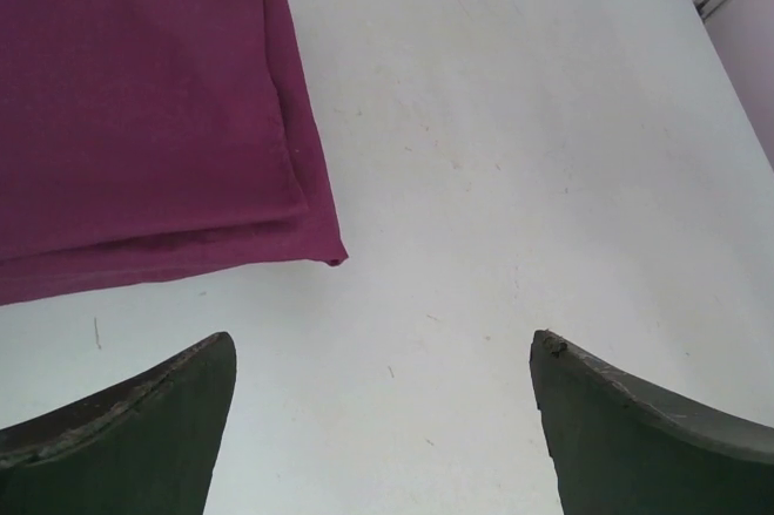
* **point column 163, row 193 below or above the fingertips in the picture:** Above
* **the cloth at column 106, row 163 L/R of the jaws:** Left
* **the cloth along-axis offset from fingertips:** 217 mm
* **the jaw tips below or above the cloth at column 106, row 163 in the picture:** Below
